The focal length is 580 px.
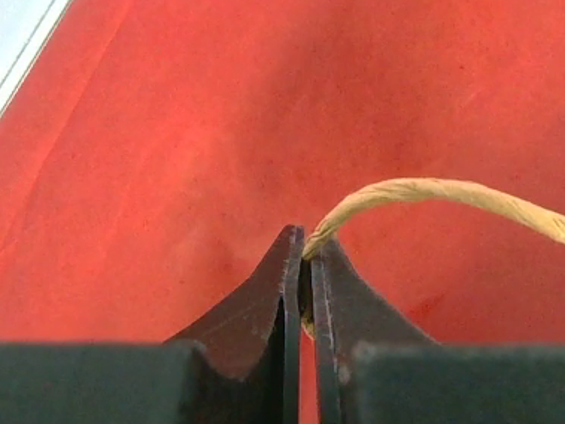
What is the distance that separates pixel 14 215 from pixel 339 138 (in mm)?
150

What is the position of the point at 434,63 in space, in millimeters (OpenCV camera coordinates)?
(57, -56, 216)

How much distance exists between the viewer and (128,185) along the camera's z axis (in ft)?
0.820

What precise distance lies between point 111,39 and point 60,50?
0.091 feet

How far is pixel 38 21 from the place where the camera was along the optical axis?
449mm

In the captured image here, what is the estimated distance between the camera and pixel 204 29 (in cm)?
24.7

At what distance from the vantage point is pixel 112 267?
25.0 centimetres

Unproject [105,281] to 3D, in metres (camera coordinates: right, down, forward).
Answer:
(-0.074, 0.028, 0.251)

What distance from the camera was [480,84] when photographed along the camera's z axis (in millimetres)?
209

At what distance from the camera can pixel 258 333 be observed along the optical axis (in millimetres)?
86

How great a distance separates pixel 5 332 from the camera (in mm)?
264

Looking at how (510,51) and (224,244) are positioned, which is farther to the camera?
(224,244)

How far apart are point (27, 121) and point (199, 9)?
9.4 centimetres

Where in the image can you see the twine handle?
(495, 205)

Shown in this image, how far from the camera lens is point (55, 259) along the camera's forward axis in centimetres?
25.8

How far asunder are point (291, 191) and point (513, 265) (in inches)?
3.40

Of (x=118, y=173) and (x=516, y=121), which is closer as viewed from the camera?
(x=516, y=121)

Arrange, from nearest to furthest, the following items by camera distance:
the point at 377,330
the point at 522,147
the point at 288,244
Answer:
the point at 377,330 → the point at 288,244 → the point at 522,147
